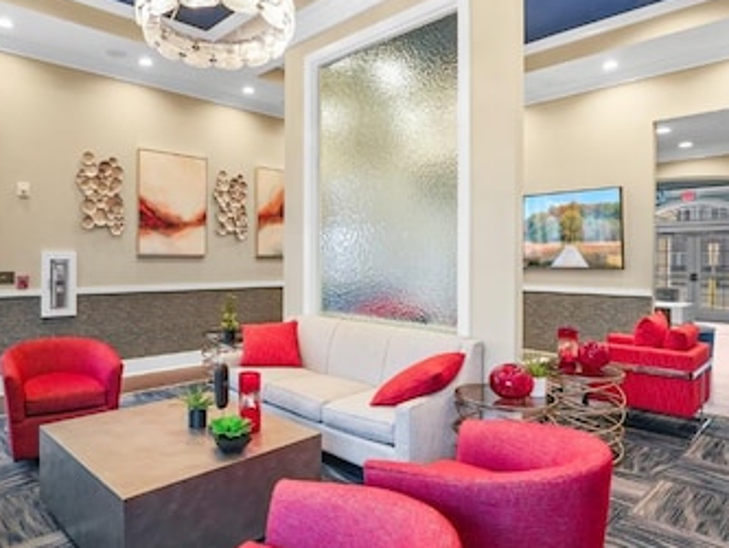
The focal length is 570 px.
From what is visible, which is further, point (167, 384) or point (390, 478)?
point (167, 384)

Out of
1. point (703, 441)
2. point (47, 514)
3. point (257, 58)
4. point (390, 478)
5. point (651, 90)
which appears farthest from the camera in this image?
point (651, 90)

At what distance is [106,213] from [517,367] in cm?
435

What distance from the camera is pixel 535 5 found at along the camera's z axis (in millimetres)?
5412

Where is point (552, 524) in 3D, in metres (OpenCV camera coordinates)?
(0.53, 0.73, 1.76)

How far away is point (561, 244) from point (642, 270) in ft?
2.84

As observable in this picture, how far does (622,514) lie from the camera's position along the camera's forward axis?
10.3 feet

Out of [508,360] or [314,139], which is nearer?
[508,360]

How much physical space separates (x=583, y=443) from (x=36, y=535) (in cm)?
238

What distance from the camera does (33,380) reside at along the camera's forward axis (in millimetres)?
3583

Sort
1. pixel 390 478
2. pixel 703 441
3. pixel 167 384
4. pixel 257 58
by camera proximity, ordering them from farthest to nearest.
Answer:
1. pixel 167 384
2. pixel 703 441
3. pixel 257 58
4. pixel 390 478

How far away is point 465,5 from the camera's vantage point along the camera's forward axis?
3847mm

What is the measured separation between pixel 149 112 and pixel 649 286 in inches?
220

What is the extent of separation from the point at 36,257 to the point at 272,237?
2983 millimetres

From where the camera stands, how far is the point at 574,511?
1784 millimetres

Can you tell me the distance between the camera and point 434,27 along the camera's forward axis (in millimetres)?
4117

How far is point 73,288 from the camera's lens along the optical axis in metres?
5.29

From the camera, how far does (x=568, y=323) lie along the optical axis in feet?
22.6

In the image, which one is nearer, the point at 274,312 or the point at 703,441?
the point at 703,441

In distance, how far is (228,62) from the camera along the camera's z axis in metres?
3.57

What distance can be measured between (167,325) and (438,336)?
11.5ft

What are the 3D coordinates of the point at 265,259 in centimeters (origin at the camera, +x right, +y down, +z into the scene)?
(-133, -19, 729)

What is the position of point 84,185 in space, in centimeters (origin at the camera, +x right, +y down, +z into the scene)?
(-283, -89, 533)
